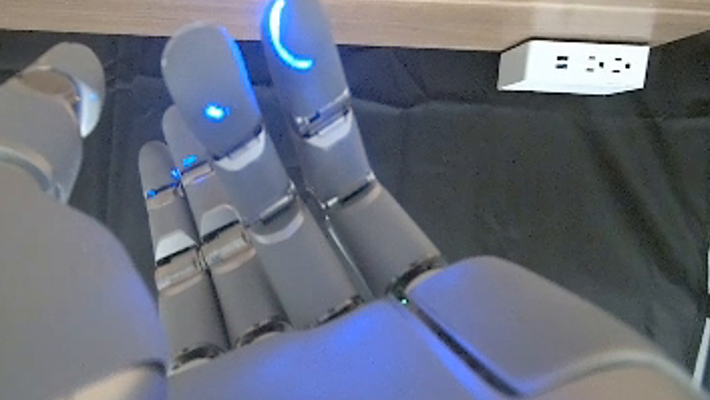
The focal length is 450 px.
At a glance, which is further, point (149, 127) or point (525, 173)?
point (525, 173)

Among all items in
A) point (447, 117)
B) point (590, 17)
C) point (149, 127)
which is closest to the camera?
point (590, 17)

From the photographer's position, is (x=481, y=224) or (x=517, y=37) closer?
(x=517, y=37)

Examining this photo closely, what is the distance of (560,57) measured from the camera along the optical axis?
60.5 centimetres

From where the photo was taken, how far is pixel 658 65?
26.28 inches

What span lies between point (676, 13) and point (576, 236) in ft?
0.909

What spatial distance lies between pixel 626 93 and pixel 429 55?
0.257 m

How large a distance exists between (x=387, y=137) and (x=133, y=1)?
35.3 cm

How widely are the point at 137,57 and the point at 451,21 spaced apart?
393 mm

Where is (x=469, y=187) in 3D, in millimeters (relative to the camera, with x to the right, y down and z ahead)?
(147, -13, 667)

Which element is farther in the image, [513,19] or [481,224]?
[481,224]

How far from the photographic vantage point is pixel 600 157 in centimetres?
69.7

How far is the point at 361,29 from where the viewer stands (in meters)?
0.552

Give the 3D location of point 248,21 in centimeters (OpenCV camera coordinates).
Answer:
(-12.6, -18.9, 51.6)

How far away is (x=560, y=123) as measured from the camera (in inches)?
27.01

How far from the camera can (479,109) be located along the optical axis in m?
0.666

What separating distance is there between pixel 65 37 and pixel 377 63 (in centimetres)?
42.2

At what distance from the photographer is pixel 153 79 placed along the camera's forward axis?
57.9 cm

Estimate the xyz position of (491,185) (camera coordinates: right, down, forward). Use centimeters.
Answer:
(17.6, -1.5, 67.3)

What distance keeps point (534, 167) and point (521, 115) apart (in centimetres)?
6.7

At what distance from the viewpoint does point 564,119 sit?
0.687 m

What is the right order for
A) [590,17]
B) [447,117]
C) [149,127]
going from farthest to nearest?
[447,117] → [149,127] → [590,17]

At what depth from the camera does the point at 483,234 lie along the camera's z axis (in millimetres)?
673
